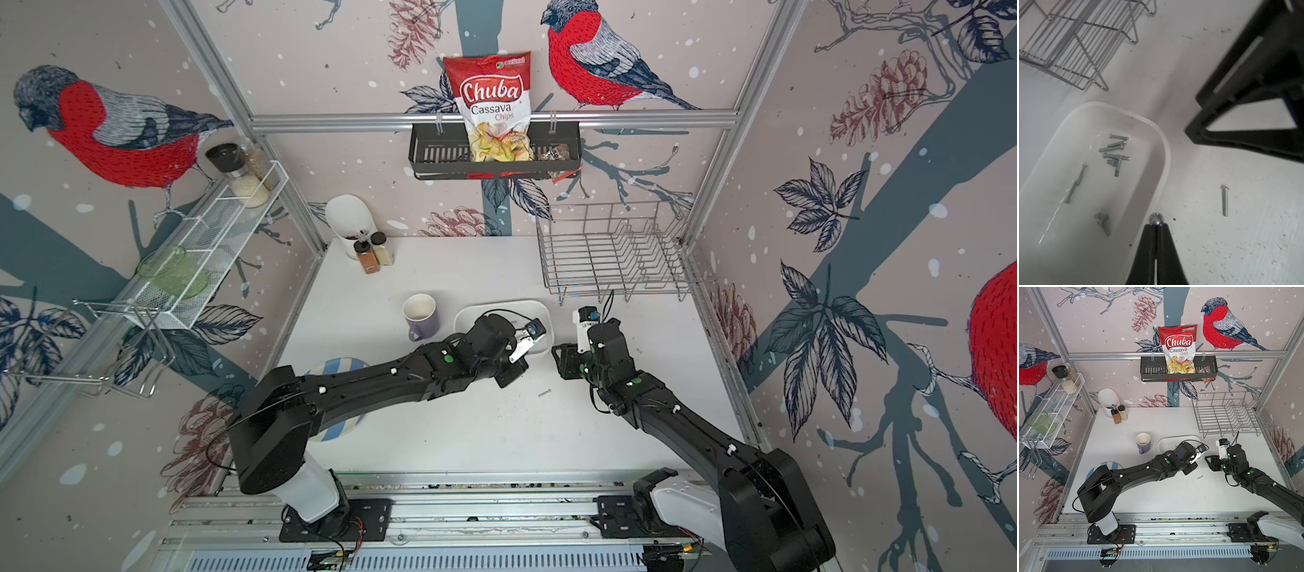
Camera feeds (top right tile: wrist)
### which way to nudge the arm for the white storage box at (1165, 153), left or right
Right, as far as I can tell.

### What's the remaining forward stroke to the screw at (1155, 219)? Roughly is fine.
Estimated 5 mm.

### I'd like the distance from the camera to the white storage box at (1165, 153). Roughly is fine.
172 mm.

